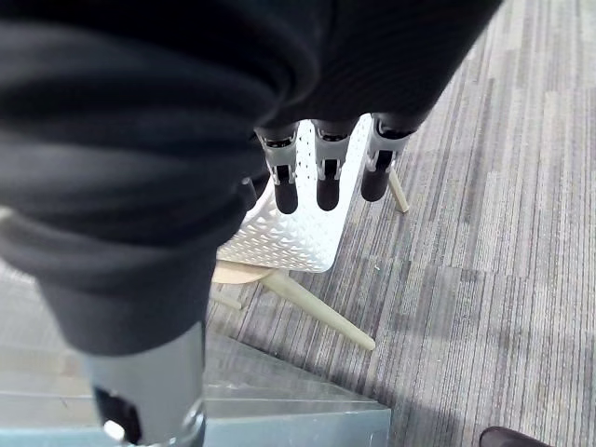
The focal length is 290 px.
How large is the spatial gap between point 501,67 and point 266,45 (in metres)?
1.074

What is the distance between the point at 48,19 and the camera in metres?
0.037

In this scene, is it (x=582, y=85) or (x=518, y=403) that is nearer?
(x=518, y=403)

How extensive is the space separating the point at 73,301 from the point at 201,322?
28 millimetres

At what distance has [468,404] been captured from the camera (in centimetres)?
53.4

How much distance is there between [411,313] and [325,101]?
2.191 ft

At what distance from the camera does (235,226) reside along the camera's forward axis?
68mm

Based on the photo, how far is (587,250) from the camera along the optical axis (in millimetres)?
547

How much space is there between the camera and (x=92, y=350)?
6.5 centimetres

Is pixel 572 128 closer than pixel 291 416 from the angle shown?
No

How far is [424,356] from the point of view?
60.3 cm

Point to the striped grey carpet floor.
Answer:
[483, 186]

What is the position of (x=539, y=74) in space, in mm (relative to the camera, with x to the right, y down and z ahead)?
(655, -420, 747)

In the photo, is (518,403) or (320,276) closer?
(518,403)

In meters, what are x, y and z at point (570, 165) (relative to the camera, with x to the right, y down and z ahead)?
(0.610, -0.154, 0.622)

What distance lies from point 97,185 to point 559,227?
790mm

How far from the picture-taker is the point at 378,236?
2.560 ft

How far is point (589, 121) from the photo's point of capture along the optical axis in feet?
2.100
